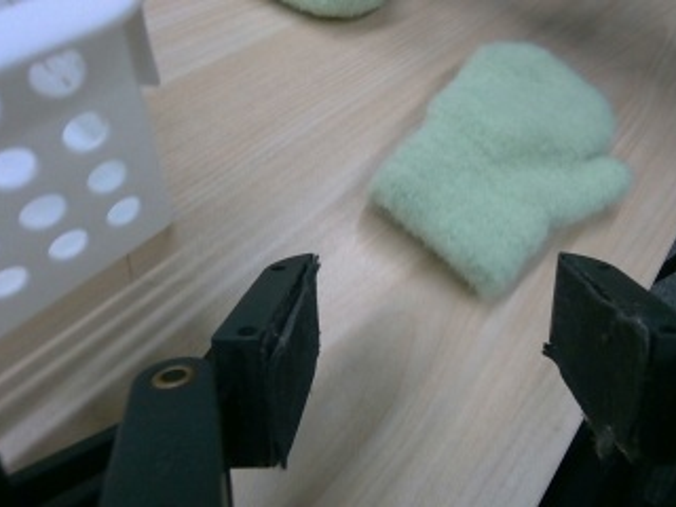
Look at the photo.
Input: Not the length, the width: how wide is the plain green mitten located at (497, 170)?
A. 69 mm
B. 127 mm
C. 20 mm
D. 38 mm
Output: A. 69 mm
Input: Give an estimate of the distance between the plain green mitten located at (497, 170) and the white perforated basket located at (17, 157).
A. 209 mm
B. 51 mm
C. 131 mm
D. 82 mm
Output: C. 131 mm
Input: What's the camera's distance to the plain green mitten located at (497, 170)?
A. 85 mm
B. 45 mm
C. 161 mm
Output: C. 161 mm
